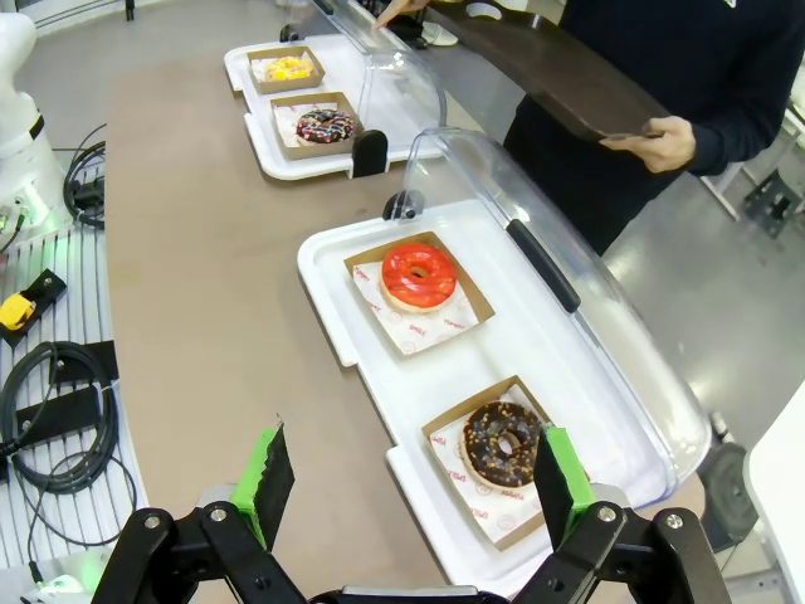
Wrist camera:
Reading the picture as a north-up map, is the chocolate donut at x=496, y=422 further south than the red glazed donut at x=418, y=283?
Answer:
Yes
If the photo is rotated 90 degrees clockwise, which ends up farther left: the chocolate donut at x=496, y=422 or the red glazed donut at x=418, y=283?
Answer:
The chocolate donut
